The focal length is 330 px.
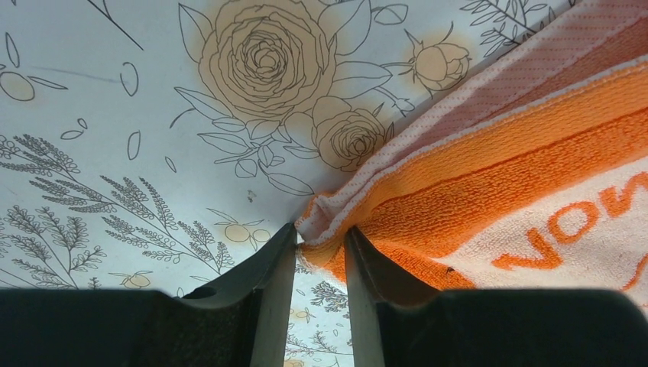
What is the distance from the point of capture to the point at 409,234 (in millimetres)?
142

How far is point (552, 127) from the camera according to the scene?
116mm

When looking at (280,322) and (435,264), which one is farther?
(435,264)

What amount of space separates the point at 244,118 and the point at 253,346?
7.7cm

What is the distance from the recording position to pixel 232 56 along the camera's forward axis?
0.101 m

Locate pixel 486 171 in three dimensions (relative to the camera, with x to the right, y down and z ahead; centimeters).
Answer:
(6.2, -0.6, 12.7)

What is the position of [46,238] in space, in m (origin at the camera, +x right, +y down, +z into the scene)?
(-0.120, 0.023, 0.140)

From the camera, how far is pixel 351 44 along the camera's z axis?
0.334 feet

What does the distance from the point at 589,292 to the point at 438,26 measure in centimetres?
9.1

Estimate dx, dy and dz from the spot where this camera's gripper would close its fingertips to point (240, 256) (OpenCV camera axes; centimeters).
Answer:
(-3.8, 1.4, 0.9)

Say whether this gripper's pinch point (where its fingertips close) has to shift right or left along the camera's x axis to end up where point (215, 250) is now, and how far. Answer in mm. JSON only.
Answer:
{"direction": "left", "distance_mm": 49}

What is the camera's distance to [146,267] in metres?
0.157

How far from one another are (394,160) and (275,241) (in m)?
0.055

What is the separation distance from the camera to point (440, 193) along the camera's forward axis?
0.133 metres

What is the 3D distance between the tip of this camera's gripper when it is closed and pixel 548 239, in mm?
109

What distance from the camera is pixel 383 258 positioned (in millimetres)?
100

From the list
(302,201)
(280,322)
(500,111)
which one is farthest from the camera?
(302,201)

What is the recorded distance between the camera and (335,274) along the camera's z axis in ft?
0.544

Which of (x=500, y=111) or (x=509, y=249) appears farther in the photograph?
(x=509, y=249)

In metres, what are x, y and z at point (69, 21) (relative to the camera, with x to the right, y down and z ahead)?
(-0.071, -0.046, 0.091)

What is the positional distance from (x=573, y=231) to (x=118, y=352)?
186 mm

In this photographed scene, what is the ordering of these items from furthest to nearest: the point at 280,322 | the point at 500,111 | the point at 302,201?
the point at 302,201
the point at 500,111
the point at 280,322

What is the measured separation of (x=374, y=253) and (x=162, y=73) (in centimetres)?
8.7

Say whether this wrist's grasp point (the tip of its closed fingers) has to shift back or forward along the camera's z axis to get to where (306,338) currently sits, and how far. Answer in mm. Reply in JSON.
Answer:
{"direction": "forward", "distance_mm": 65}

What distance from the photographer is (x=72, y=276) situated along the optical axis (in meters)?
0.156

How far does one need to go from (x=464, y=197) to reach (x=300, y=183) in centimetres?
6.7
